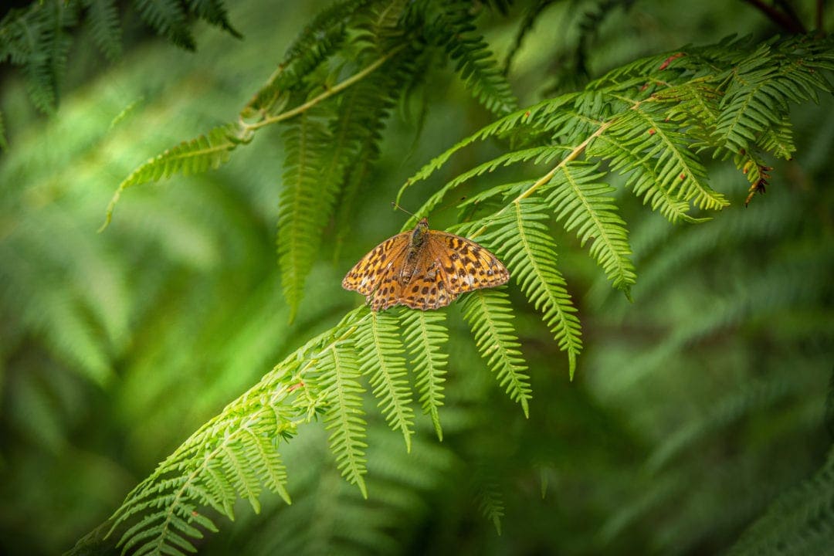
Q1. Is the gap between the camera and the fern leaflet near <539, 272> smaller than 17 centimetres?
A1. No

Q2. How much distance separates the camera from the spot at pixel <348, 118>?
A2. ~41.2 centimetres

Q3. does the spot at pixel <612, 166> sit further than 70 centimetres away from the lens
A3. No

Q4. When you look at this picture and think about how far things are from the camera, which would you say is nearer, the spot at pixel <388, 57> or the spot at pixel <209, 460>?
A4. The spot at pixel <209, 460>

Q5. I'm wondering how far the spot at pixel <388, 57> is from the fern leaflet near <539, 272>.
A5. ~16.0 centimetres

